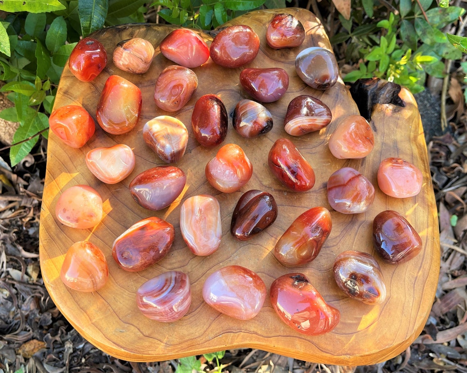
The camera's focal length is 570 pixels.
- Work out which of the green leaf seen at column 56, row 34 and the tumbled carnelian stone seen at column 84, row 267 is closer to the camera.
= tumbled carnelian stone
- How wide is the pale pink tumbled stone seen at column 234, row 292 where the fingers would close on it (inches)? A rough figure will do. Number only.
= 1
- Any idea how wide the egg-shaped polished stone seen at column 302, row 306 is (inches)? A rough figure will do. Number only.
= 1
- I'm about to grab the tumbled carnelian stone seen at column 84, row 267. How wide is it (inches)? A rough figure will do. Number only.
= 1
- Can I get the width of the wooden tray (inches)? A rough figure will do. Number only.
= 10
